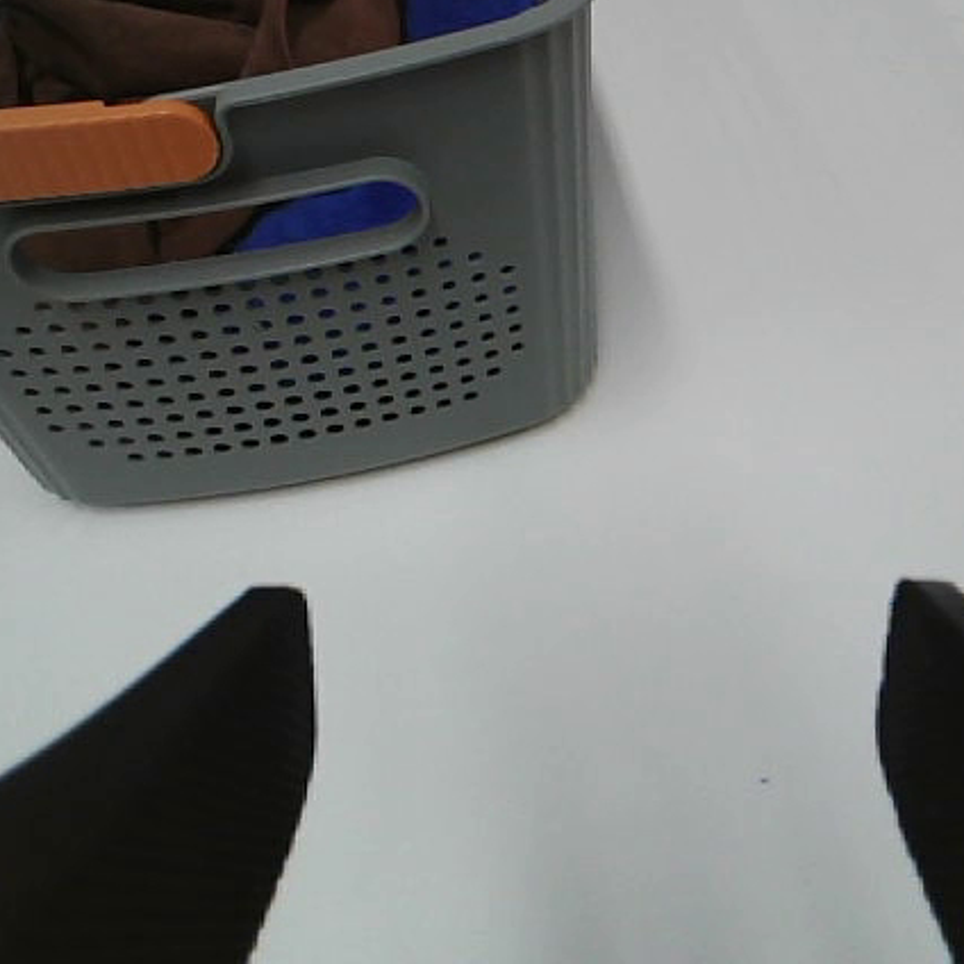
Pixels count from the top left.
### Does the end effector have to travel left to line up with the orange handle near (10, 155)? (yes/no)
Yes.

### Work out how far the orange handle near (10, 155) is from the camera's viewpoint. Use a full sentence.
As far as I can tell, the orange handle near (10, 155) is 29.1 cm from the camera.

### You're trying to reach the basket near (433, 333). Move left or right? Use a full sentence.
To center on the basket near (433, 333), the arm must translate left.

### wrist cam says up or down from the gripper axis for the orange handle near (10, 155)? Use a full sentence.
To aim directly at the orange handle near (10, 155), the end effector must shift, in its own camera frame, up.

